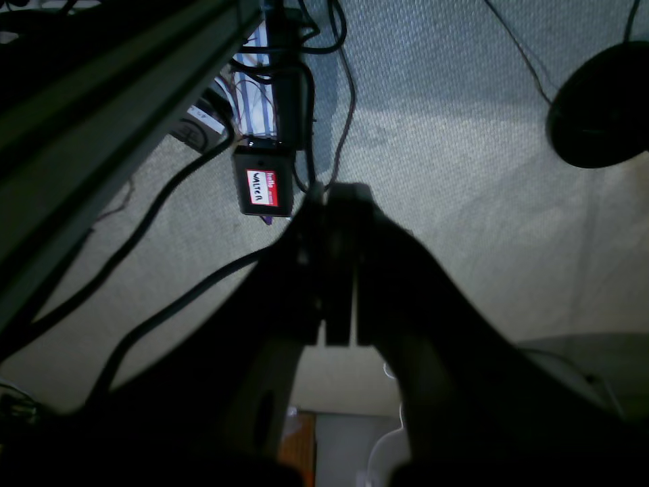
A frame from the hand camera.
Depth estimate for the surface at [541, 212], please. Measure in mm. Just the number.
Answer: 540
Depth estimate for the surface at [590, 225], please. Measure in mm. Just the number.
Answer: 552
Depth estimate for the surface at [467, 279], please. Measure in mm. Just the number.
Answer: 642
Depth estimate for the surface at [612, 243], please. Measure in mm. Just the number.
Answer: 572
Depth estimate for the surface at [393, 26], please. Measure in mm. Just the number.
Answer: 392
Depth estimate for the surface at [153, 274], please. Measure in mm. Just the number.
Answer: 631
